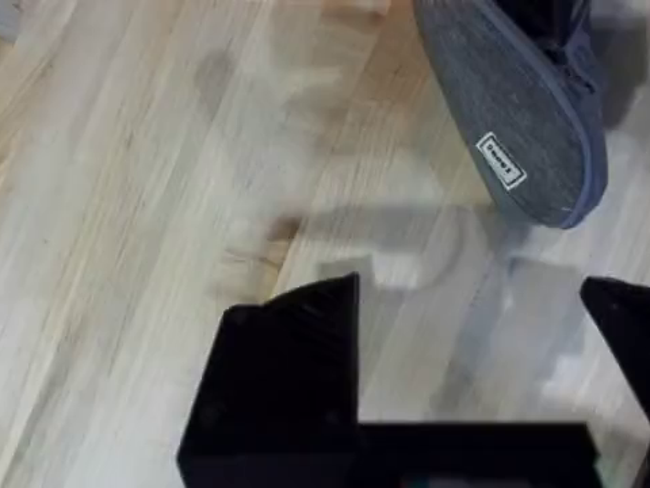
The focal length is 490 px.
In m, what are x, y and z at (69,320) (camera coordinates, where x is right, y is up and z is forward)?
(-0.194, -0.058, 0.391)

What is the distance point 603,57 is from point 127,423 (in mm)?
439

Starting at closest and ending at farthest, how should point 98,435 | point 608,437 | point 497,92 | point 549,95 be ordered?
point 549,95 → point 497,92 → point 608,437 → point 98,435

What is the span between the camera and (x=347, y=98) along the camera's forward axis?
14.35 inches

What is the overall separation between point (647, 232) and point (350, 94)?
234mm

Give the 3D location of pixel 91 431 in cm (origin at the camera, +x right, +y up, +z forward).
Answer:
(-17.6, -14.2, 38.5)

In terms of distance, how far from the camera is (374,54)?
0.363 meters

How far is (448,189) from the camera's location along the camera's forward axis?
352 mm

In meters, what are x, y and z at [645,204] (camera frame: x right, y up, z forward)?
(0.225, 0.028, 0.331)

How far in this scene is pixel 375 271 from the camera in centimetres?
35.7

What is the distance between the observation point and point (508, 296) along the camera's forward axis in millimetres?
343

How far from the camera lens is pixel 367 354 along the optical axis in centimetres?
35.6

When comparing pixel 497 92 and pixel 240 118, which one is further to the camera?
pixel 240 118

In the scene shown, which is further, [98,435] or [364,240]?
[98,435]

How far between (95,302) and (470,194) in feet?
0.960

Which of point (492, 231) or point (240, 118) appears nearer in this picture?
point (492, 231)

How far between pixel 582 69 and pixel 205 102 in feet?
0.853

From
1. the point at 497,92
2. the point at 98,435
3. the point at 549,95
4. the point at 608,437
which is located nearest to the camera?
the point at 549,95

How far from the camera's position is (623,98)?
13.22 inches

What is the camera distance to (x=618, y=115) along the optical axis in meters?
0.336

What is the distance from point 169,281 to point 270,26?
0.205 metres

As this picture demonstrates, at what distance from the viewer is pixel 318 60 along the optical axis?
36.8cm

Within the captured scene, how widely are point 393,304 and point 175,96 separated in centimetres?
22.6
